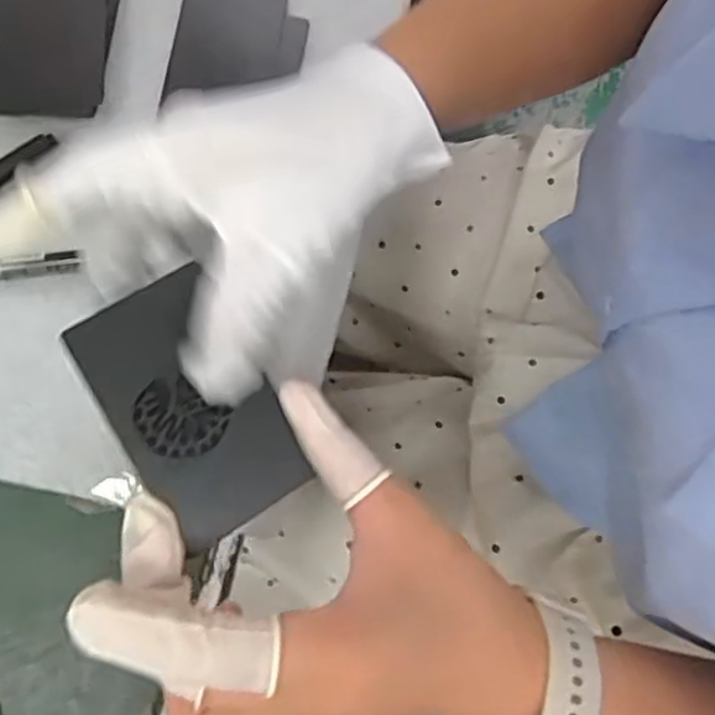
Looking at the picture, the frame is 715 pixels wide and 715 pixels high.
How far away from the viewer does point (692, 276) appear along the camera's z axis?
0.254 meters

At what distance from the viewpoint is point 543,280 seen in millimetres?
479

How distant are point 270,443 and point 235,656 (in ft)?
0.235

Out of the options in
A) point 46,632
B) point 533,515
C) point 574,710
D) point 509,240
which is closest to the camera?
point 574,710

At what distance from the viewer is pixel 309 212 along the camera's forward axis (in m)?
0.243

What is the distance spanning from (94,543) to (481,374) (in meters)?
0.251

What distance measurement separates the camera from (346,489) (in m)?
0.258

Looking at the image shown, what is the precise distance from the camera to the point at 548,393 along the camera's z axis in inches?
17.50

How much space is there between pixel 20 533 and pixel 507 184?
373 millimetres

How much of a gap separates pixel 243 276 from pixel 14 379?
0.153m

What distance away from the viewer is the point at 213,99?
0.256 m

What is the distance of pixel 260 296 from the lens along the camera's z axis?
236mm

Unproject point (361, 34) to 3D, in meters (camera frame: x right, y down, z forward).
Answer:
(0.002, -0.166, 0.370)

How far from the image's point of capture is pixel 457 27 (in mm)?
305

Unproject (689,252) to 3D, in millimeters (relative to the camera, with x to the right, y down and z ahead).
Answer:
(108, -36, 255)

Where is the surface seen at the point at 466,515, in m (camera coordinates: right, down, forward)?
(0.063, 0.089, 0.469)

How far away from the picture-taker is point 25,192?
0.766 feet

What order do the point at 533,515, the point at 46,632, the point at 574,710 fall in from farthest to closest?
the point at 533,515
the point at 46,632
the point at 574,710

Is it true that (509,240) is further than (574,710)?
Yes

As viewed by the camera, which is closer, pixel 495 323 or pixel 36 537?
pixel 36 537

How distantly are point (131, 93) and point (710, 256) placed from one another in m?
0.269

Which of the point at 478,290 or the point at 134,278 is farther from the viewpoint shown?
the point at 478,290

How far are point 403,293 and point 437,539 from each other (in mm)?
310
